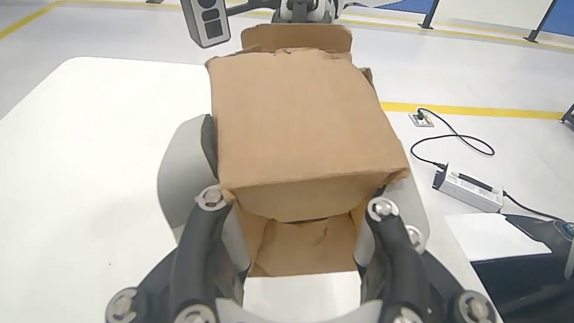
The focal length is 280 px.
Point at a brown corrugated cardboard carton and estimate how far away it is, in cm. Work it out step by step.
Location: (308, 143)
Opposite edges: (218, 156), (397, 137)
Size in pixels = √((397 - 218)² + (156 - 137)²) = 180 px
Physical size ≈ 6.3 cm
Distance = focal length · physical size / size in pixels = 280 · 6.3 / 180 = 9.8 cm
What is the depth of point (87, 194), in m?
0.299
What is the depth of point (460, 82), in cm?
211.0
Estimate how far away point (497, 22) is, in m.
3.163
